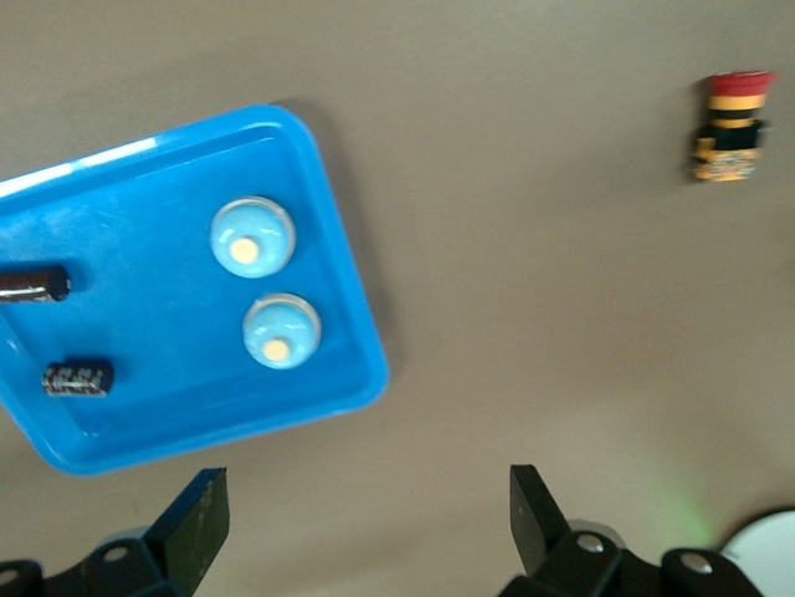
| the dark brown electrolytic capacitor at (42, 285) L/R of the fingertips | left |
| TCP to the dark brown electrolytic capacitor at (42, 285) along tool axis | 21.8 centimeters |
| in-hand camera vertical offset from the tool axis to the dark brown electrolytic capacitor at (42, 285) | 4.7 centimeters up |
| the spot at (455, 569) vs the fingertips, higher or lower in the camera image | lower |
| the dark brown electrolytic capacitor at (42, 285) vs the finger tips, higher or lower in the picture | higher |
